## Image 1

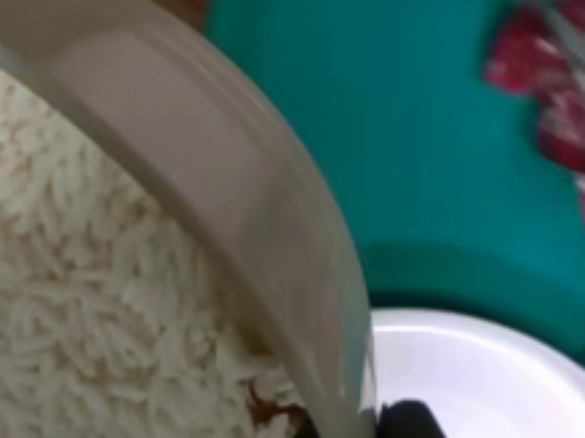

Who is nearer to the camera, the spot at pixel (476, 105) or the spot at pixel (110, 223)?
The spot at pixel (110, 223) is closest.

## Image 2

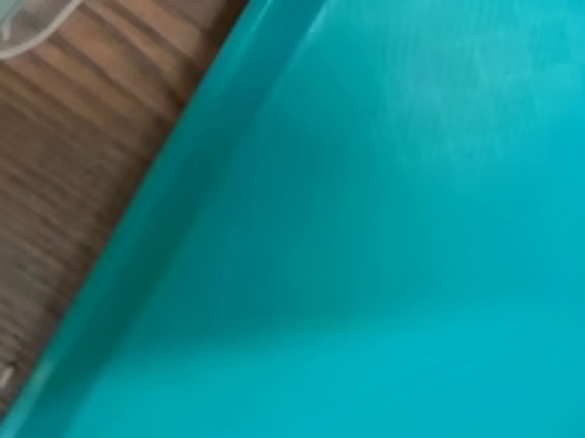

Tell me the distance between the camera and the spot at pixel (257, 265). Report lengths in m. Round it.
0.23 m.

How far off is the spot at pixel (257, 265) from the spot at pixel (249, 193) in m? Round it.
Around 0.02 m, point to point.

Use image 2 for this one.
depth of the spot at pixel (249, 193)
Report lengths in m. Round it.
Maybe 0.22 m.

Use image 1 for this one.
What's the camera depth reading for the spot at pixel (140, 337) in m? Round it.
Roughly 0.11 m.

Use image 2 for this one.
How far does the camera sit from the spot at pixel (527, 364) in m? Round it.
Roughly 0.24 m from the viewpoint.

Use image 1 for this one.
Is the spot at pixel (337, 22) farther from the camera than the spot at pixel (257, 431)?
Yes.

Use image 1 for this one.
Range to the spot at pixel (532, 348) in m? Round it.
I'd say 0.29 m.

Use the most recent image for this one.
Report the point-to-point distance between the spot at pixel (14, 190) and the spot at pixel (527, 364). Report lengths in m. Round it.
It comes to 0.14 m.

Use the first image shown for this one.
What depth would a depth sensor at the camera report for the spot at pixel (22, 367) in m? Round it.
The spot at pixel (22, 367) sits about 0.11 m away.

